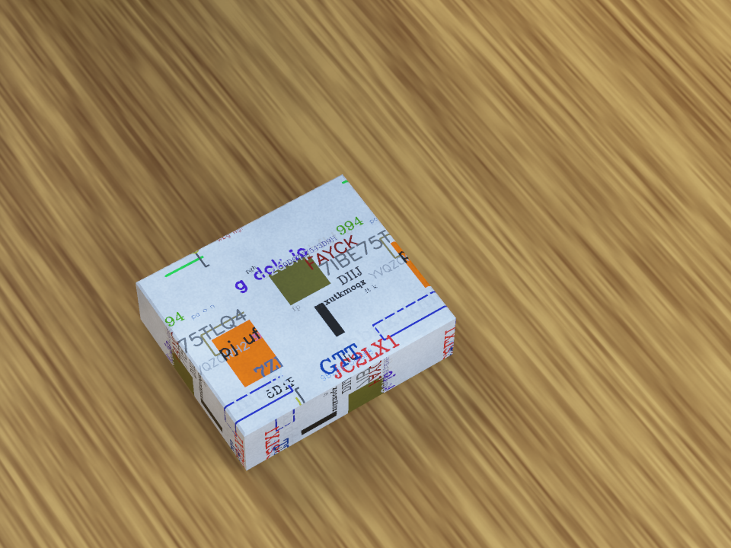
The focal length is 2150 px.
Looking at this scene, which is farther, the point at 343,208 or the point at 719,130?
the point at 719,130

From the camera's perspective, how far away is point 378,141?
81.6 cm

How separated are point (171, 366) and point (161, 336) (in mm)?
14

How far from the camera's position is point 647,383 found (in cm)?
76.1

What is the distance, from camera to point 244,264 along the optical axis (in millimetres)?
754

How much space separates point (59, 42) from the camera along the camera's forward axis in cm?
83.9

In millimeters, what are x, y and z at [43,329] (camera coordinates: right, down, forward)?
(-115, 20, 769)

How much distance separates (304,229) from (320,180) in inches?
1.87

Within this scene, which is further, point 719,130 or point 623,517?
point 719,130

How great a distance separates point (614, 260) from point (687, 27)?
11.5cm

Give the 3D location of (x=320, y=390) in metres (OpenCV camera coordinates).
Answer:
(-0.015, 0.039, 0.727)

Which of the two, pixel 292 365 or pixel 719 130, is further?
pixel 719 130

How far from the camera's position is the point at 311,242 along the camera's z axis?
759 mm

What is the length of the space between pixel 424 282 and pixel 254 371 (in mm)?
68

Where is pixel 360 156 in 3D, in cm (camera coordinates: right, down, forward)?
(-0.2, -4.4, 81.2)

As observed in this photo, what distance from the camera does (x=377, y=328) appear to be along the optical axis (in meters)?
0.741

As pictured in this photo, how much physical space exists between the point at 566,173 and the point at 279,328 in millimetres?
138

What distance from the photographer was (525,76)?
2.735ft

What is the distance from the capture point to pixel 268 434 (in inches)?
28.63

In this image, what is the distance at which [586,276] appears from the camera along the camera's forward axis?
30.89 inches

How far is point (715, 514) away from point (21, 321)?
0.254m
